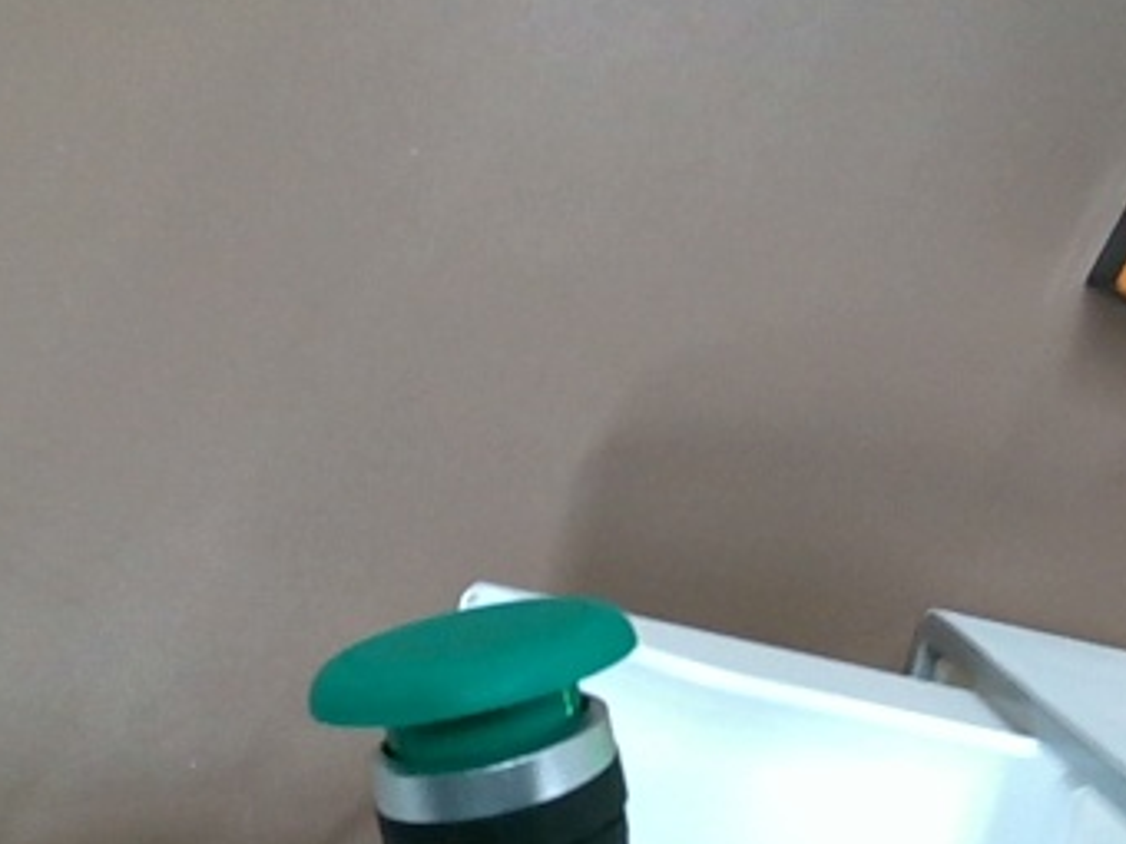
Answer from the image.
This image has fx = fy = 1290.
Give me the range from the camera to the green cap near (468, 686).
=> About 141 mm
